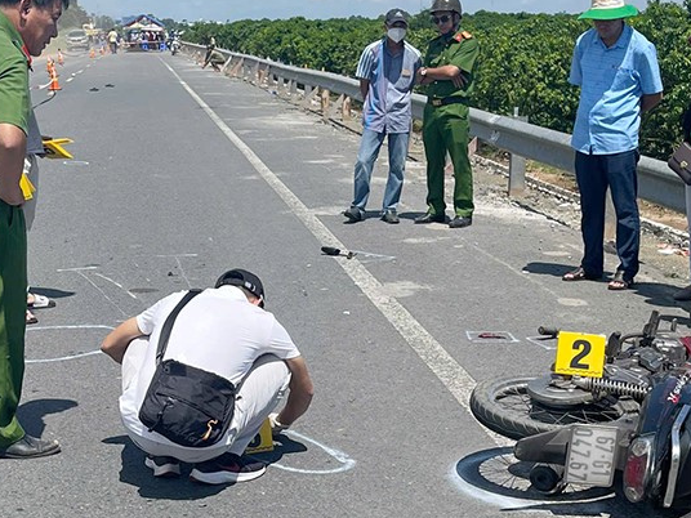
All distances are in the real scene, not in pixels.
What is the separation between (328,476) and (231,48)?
58785mm

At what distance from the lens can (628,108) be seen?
27.6ft

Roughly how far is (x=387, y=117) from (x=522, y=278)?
3223 mm

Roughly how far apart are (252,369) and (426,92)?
674 centimetres

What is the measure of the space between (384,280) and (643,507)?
4.01 metres

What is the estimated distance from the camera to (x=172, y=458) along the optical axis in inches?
186

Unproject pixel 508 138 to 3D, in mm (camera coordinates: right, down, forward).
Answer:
(1664, -1231, 12155)

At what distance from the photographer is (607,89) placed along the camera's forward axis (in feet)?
27.5

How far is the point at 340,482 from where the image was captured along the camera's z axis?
4685 mm

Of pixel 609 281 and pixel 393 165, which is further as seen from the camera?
pixel 393 165

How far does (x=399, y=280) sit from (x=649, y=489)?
422cm

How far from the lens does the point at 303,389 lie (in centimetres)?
494

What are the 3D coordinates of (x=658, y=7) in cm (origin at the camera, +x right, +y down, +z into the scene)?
(376, -303, 1427)

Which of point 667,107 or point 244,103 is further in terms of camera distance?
point 244,103

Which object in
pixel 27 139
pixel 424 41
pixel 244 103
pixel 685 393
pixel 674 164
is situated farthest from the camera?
pixel 244 103

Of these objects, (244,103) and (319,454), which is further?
(244,103)

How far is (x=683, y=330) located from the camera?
276 inches

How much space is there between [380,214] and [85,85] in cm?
2547

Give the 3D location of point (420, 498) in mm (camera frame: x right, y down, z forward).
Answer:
(281, 893, 4525)

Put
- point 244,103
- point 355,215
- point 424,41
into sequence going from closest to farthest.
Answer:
point 355,215
point 424,41
point 244,103

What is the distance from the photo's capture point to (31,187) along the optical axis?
5160 mm

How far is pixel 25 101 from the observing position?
472cm

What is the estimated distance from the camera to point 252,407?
15.3ft
